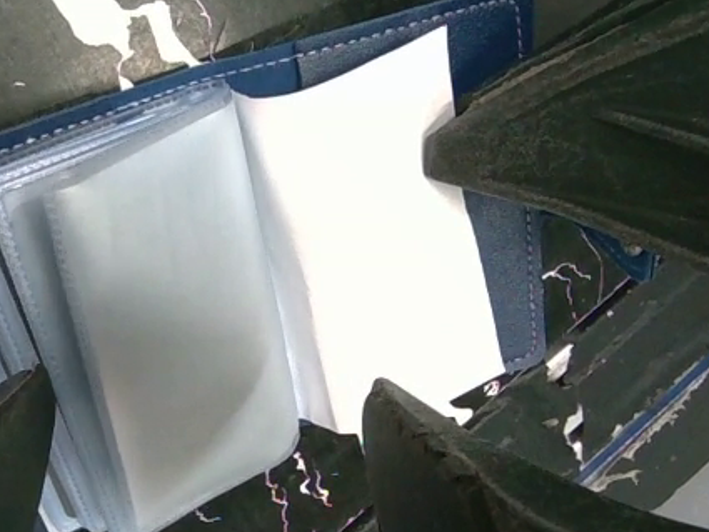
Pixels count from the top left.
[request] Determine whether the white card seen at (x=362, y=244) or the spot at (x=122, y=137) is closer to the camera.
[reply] Between the spot at (x=122, y=137) and the white card seen at (x=362, y=244), the nearer to the camera turns out to be the spot at (x=122, y=137).
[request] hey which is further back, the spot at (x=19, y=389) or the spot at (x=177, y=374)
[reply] Given the spot at (x=19, y=389) and the spot at (x=177, y=374), the farther one from the lens is the spot at (x=177, y=374).
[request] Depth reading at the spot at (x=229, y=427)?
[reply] The distance between the camera and the spot at (x=229, y=427) comes out to 17.3 centimetres.
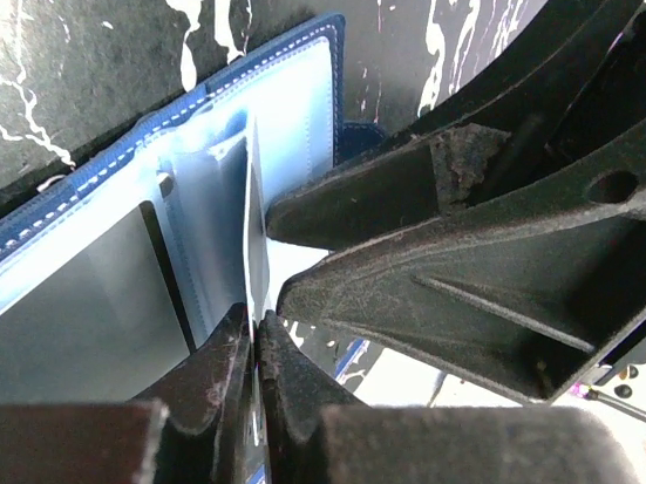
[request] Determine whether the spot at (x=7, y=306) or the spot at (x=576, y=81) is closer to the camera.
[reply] Between the spot at (x=576, y=81) and the spot at (x=7, y=306), the nearer to the camera turns out to be the spot at (x=7, y=306).
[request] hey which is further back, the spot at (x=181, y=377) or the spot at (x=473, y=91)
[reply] Given the spot at (x=181, y=377) and the spot at (x=473, y=91), the farther one from the lens is the spot at (x=473, y=91).
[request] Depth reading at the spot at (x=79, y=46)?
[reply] The distance between the camera and the spot at (x=79, y=46) comes out to 9.1 centimetres.
